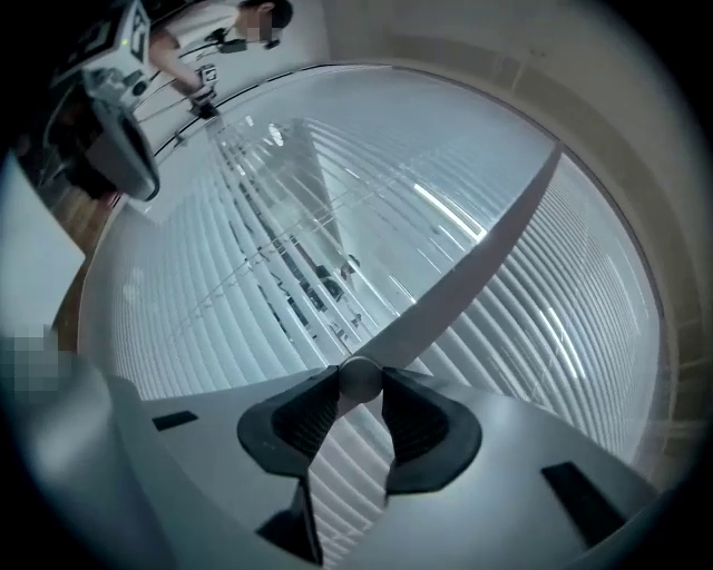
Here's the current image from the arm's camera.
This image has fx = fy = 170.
the spot at pixel (440, 305) camera depth (mm) = 135
more remote of the spot at pixel (491, 175) and the spot at pixel (377, 434) = spot at pixel (491, 175)
less depth (the spot at pixel (266, 251) vs the spot at pixel (474, 349)) = spot at pixel (474, 349)
depth to the spot at pixel (477, 345) (mm) = 127
3D dist the spot at pixel (377, 434) to the spot at pixel (477, 345) (mm) = 115
